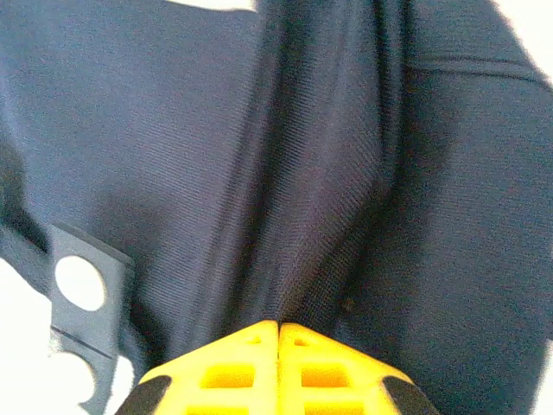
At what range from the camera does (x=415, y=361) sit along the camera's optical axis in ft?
0.306

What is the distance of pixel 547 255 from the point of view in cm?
8.1

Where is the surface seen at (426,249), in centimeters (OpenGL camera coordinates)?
(4.1, -1.1, -9.2)

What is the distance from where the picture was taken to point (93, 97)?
0.131 meters

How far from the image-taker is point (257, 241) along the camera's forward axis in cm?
10.9

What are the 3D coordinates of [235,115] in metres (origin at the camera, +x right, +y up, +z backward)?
(-0.012, 0.029, -0.103)

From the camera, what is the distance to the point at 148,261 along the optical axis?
126 mm

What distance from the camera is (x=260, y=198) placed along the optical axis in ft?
0.345

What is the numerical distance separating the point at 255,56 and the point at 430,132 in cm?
5.3

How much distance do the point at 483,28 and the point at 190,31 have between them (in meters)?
0.084

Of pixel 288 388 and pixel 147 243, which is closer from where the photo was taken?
pixel 288 388

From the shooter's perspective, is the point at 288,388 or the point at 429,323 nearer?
the point at 288,388

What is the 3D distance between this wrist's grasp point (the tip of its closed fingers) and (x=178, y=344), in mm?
47

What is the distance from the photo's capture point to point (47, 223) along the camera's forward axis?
0.153m

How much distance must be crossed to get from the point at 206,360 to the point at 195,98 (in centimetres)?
7.9

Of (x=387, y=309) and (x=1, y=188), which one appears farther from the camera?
(x=1, y=188)

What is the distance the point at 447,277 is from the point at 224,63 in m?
0.089

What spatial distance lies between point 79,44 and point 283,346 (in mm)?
133

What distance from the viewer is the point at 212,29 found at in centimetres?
10.6

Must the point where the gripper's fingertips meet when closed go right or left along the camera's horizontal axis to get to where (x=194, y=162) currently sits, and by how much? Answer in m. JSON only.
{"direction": "left", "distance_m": 0.027}

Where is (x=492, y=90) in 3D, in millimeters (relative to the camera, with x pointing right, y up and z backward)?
(54, 30, -85)

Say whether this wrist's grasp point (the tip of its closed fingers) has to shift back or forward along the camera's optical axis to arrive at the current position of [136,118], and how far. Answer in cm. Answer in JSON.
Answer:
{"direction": "forward", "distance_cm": 2.8}

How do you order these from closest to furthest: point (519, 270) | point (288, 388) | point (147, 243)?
point (288, 388) → point (519, 270) → point (147, 243)

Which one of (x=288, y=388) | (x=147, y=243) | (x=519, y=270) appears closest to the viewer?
(x=288, y=388)

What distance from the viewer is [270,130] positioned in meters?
0.101

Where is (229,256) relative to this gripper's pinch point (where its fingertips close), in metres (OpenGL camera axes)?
(-0.015, 0.021, -0.014)
